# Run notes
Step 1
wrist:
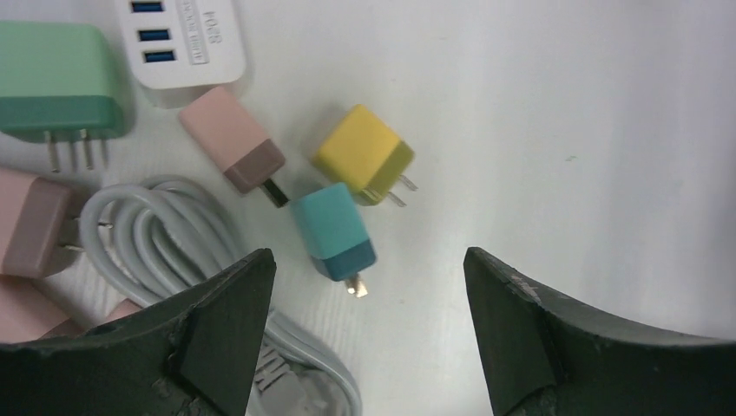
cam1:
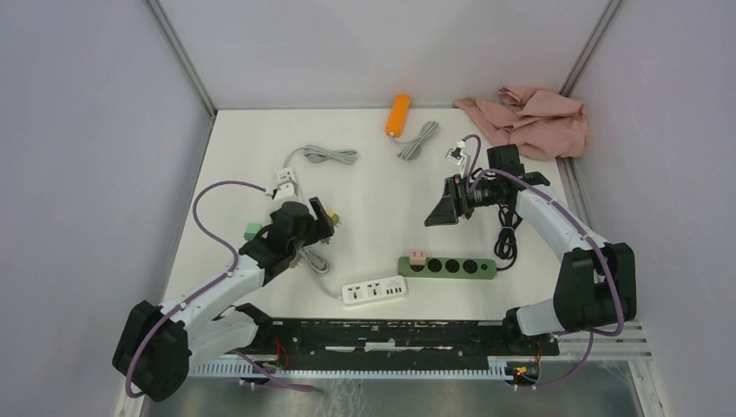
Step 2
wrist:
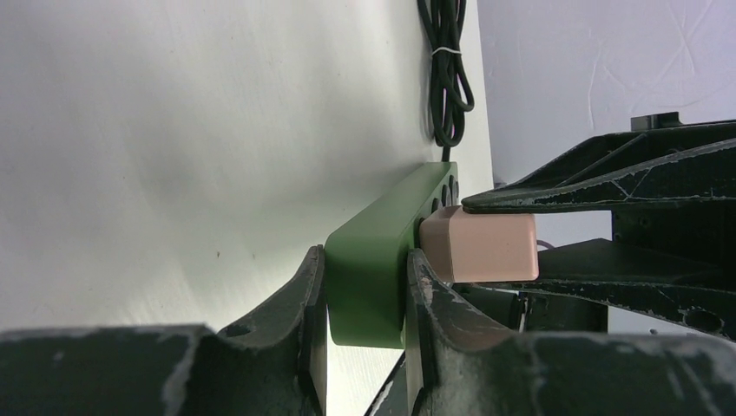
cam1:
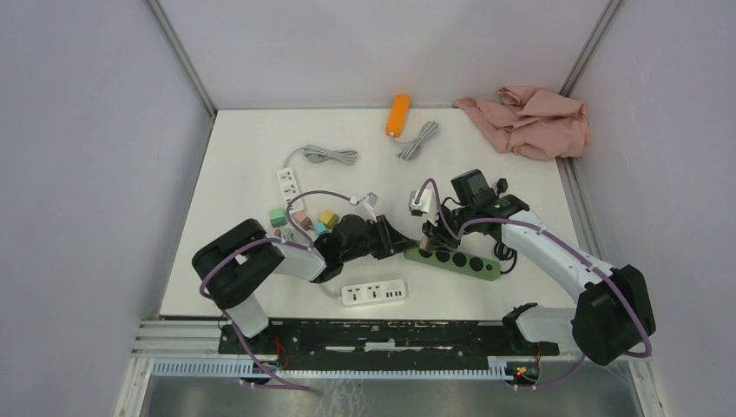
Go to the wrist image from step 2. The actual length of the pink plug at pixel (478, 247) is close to 0.044 m.
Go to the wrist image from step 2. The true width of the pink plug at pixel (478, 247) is 0.027 m.
